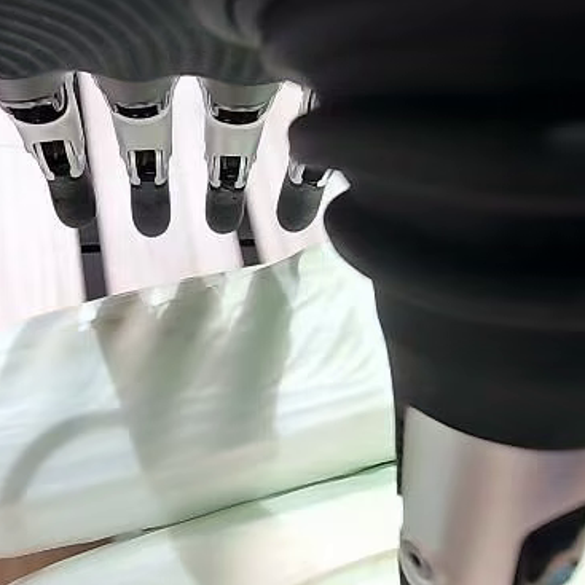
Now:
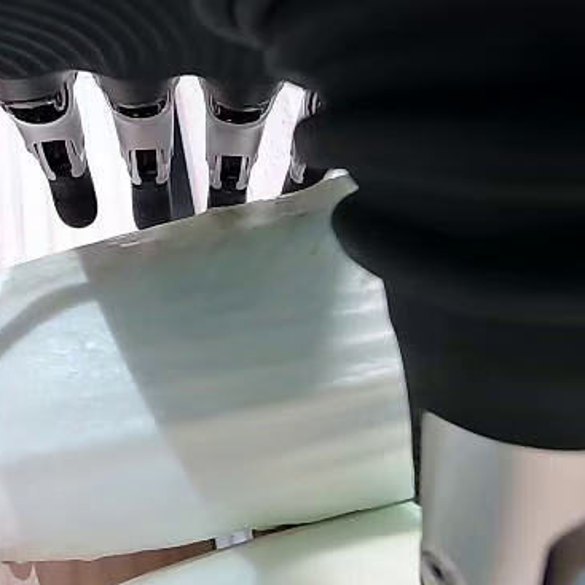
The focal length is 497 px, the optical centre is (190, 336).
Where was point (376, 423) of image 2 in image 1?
[210, 453]
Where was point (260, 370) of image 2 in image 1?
[135, 419]
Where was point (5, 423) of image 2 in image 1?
out of view
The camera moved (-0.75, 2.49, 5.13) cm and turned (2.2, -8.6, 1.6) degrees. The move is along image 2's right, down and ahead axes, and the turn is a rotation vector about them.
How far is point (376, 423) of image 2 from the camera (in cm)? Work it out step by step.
Same point in image 1: (210, 453)
Lens distortion: small
Without the rotation = (210, 453) rotated by (-2.2, 8.6, -1.6) degrees = (290, 474)
Disparity in x = 290 - 376 = -86 px
Pixels from centre = 290 - 190 = 100 px
Depth = (focal length * move right - pixels from centre * move ahead) / disparity = (497 * (-0.75) - 100 * 5.13) / (-86) = (-372.75 - 513) / (-86) = -885.75 / (-86) = 10.3 cm
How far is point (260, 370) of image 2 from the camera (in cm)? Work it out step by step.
Same point in image 1: (135, 419)
Lens distortion: small
Without the rotation = (135, 419) rotated by (-2.2, 8.6, -1.6) degrees = (212, 439)
Disparity in y = 439 - 370 = 69 px
Pixels from centre = 439 - 336 = 103 px
Depth = (focal length * move down - pixels from centre * move ahead) / disparity = (497 * 2.49 - 103 * 5.13) / 69 = (1237.53 - 528.39) / 69 = 709.14 / 69 = 10.3 cm
